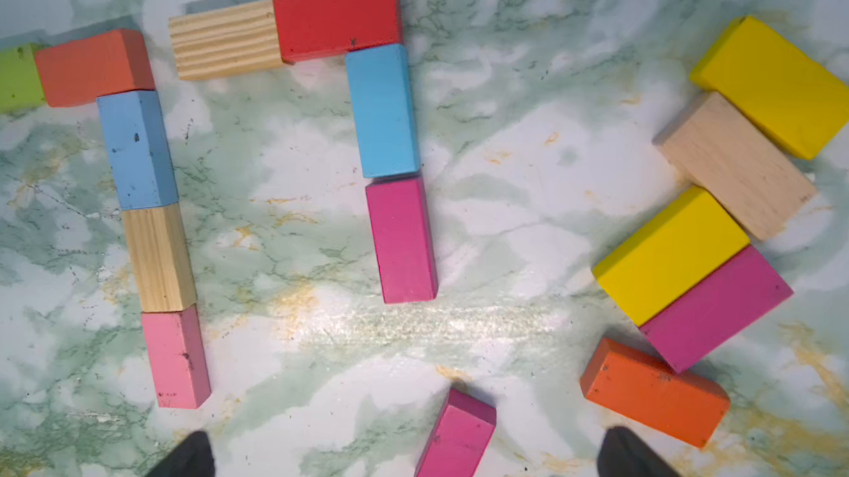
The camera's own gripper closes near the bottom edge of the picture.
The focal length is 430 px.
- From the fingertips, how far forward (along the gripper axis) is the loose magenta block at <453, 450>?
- 9.4 cm.
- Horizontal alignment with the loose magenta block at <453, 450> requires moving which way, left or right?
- Right.
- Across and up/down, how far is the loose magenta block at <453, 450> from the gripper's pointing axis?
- Right: 3.1 cm / down: 12.7 cm.
